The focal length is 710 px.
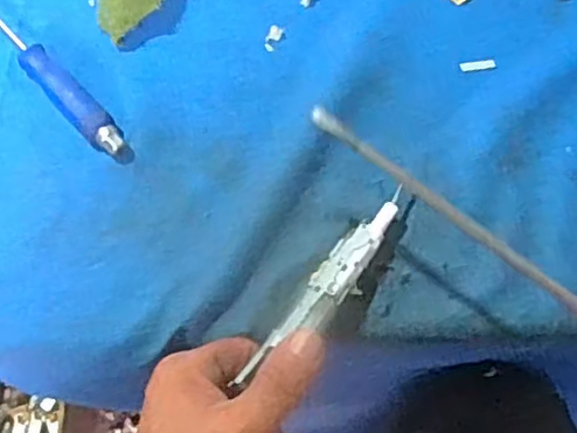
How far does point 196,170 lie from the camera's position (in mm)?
412

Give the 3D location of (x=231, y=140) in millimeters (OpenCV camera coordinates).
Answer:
(-34, -46, 422)

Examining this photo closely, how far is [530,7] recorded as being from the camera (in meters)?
0.487

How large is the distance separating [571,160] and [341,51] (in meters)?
0.155

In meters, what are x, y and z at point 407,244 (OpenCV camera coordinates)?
(0.065, 0.014, 0.398)

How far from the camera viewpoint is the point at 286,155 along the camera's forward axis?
1.373ft

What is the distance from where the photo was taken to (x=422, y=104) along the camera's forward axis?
445 mm

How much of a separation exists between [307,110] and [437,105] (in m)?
0.084

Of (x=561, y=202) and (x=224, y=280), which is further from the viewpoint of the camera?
(x=561, y=202)

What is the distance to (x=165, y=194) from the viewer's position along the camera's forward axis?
1.326 feet

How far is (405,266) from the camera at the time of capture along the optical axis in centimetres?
39.6

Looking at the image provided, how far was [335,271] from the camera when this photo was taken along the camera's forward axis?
371mm

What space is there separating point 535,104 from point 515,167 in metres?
0.049

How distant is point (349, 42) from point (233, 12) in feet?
0.264

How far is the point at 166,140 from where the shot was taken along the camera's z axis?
0.417 metres

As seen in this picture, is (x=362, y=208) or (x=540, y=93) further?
(x=540, y=93)

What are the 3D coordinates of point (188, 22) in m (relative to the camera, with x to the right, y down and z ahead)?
(-0.066, -0.129, 0.455)

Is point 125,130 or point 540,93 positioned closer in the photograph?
point 125,130

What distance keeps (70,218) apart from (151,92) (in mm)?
94

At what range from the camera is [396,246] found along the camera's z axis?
398mm

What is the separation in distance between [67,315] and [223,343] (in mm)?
88
